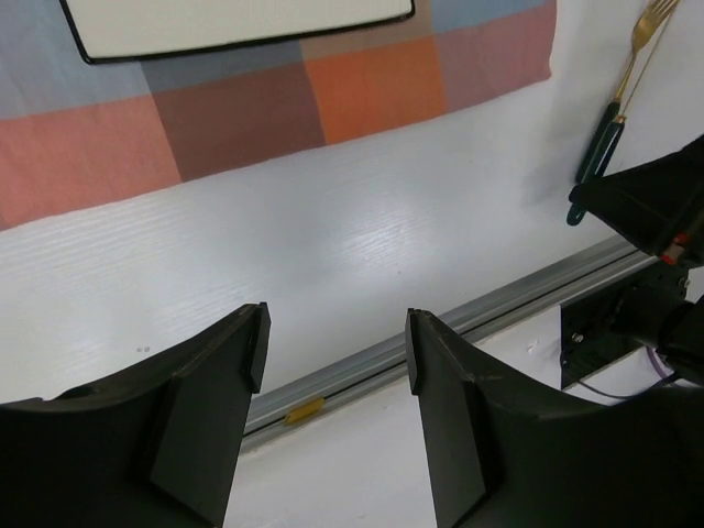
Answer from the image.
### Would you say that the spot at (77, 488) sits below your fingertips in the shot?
yes

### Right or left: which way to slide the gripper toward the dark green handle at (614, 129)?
right

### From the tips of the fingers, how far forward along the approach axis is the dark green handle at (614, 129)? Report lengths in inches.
11.2

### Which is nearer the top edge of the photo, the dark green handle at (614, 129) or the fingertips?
the dark green handle at (614, 129)

